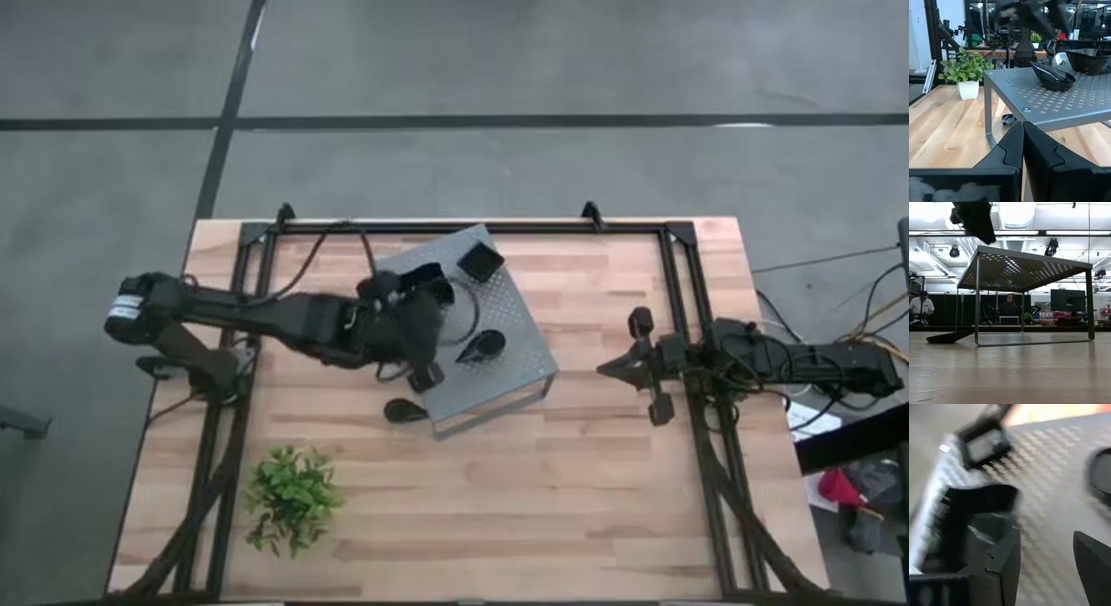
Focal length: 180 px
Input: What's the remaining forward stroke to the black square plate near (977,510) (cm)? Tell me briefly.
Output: 9.6 cm in the pointing direction.
